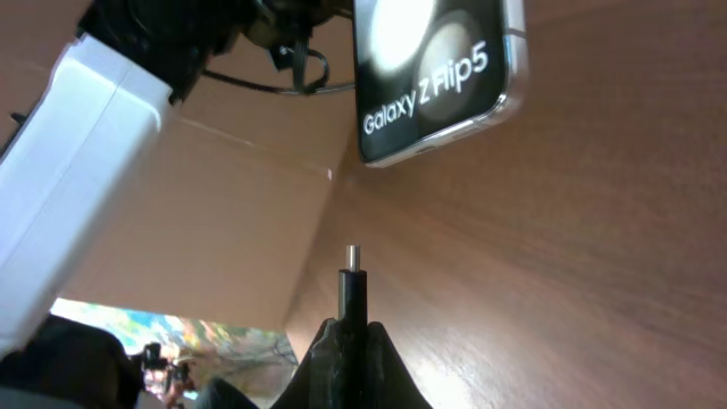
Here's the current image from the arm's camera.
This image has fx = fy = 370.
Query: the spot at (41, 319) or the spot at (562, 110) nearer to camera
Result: the spot at (41, 319)
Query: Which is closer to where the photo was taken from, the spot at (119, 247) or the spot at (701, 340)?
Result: the spot at (701, 340)
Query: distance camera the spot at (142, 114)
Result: 8.2 inches
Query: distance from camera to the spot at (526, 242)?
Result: 14.5 inches
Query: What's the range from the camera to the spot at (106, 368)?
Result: 9.7 inches
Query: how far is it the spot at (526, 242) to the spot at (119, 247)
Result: 28.3 inches
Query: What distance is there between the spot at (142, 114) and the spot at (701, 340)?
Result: 14.6 inches
